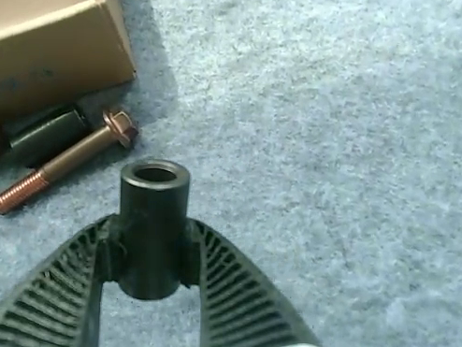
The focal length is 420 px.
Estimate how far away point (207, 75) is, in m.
0.205
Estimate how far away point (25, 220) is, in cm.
19.2
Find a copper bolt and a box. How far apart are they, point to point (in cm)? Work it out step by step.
Copper bolt: at (120, 130), depth ~ 18.5 cm
Box: at (45, 43), depth ~ 17.4 cm
Offset in the image plane ~ 4.6 cm
Depth offset = 18.5 - 17.4 = 1.1 cm
Total distance = sqrt(offset in the image plane**2 + depth offset**2) = sqrt(4.6**2 + 1.1**2) = 4.7 cm
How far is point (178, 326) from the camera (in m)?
0.161
